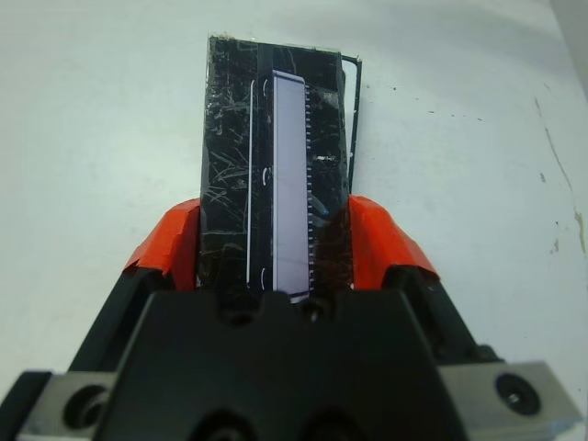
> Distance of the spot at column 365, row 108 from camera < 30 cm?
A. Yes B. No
A
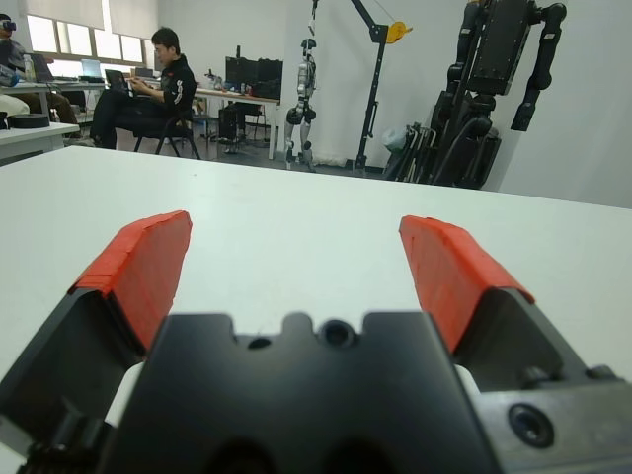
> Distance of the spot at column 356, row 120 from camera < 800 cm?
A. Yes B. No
A
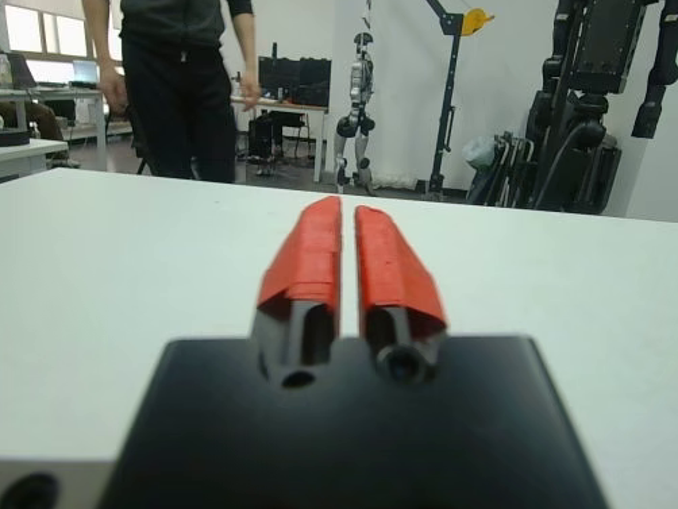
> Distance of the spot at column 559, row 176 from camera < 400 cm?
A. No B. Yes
B
